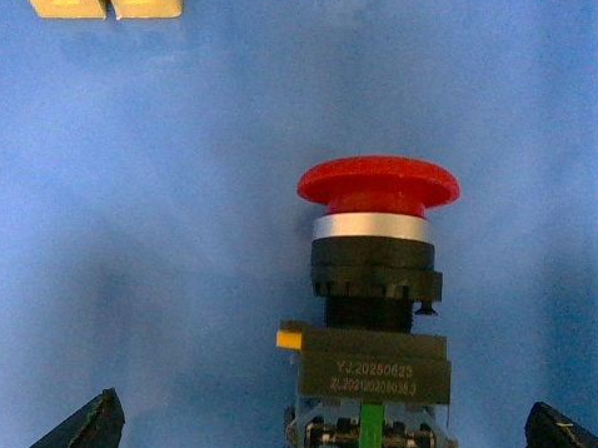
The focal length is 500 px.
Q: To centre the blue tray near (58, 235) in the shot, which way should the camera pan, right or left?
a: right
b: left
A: b: left
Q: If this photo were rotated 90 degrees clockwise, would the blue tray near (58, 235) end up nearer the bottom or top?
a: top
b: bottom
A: a: top
